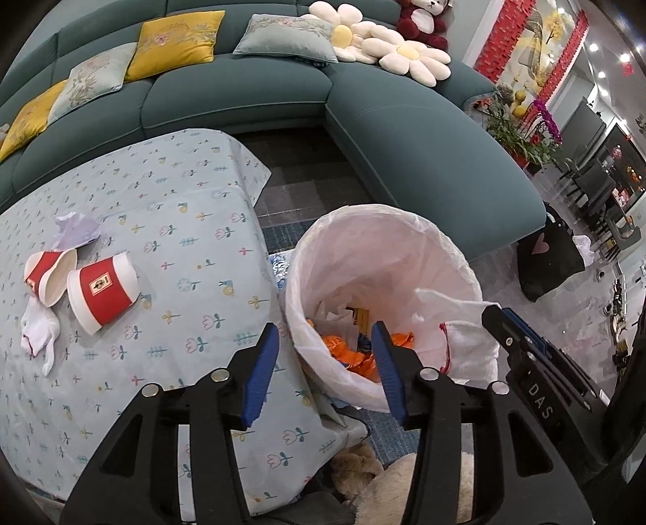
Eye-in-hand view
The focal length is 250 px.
Depth to the white bag at [404, 226], please. No need to be exact.
13 inches
Find the depth of the light blue flowered cloth at [174, 210]. No need to be exact.
11 inches
The teal sectional sofa at [424, 133] is how far from the spot at [133, 156]? No need to be exact.
29 inches
Compared with the spot at [346, 215], is the teal sectional sofa at [424, 133] closer to the camera? Yes or no?
No
Length of the straight line joining the light blue flowered cloth at [174, 210] and the spot at [456, 180]? No need to be exact.
24 inches
Could you estimate how far the spot at [416, 350] is from the camera? No need to be exact.
15 inches
Say the depth of the spot at [295, 117]. No need to be exact.
33 inches
